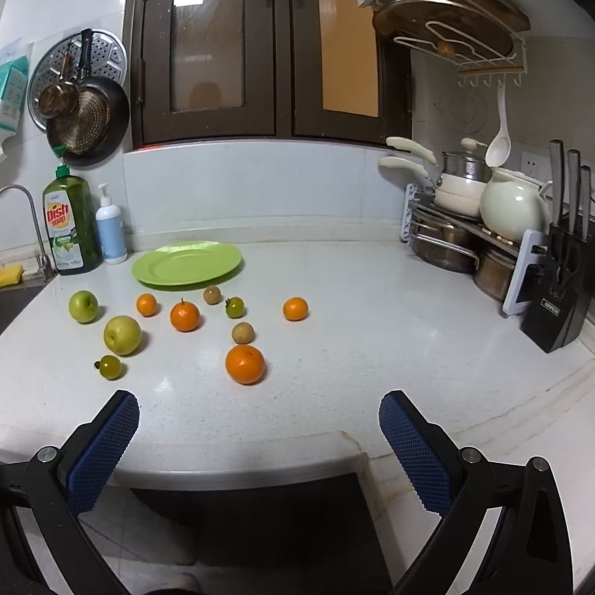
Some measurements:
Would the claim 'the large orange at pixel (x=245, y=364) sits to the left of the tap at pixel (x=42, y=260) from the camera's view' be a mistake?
yes
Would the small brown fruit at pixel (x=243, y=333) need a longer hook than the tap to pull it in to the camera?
no
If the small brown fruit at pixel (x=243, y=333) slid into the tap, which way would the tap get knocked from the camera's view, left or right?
left
